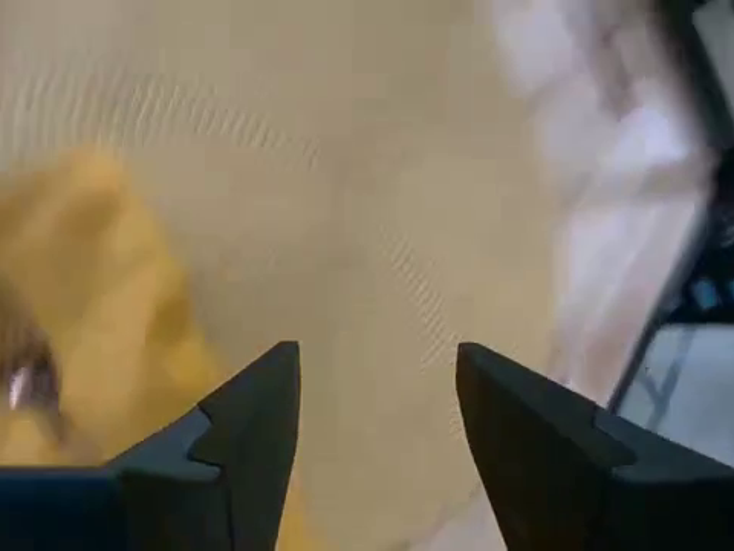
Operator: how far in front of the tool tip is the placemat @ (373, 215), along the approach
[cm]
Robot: 20.6 cm
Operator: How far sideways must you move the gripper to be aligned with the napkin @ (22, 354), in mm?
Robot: 131 mm left
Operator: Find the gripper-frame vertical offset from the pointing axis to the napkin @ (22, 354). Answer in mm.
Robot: 37 mm down
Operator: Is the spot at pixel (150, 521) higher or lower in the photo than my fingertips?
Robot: lower
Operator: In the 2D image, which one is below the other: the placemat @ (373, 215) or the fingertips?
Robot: the fingertips
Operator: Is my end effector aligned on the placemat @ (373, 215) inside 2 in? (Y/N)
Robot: Y
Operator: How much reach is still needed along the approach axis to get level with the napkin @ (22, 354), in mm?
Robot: 74 mm
